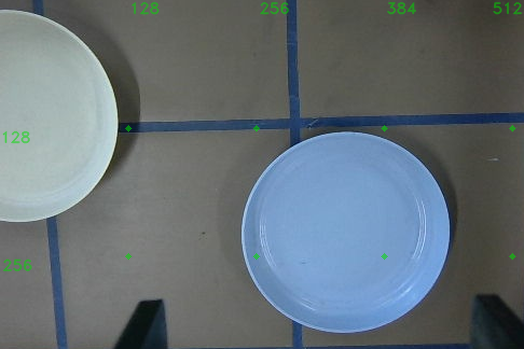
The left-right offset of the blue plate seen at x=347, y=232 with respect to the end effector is 2.2 inches to the right.
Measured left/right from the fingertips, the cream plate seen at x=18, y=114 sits 10.5 inches to the left.
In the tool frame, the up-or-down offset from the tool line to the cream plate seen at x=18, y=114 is 1.3 inches up.
